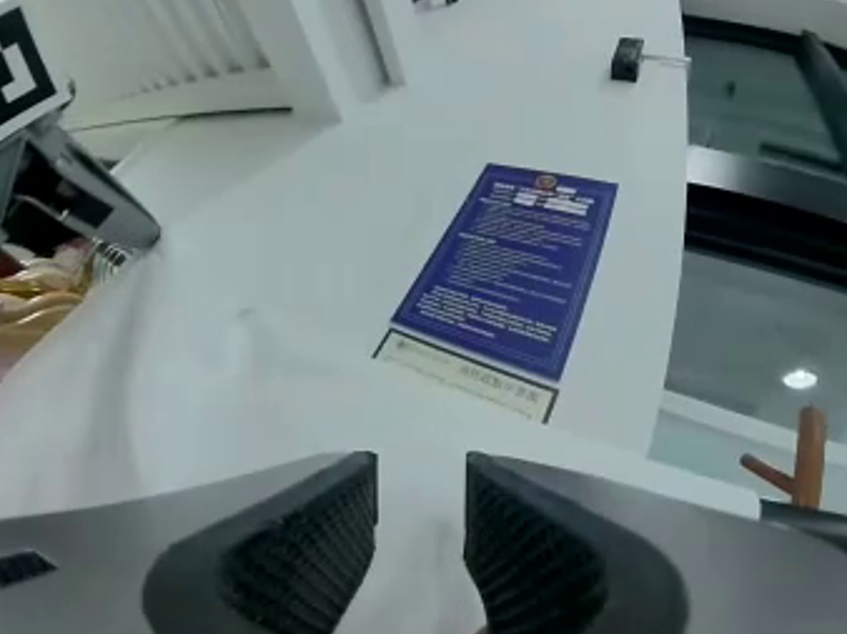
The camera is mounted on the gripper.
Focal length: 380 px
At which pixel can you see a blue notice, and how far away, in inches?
(504,264), 26.6 inches
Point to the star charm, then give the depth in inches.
Star charm not found
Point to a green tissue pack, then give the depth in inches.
Not in view
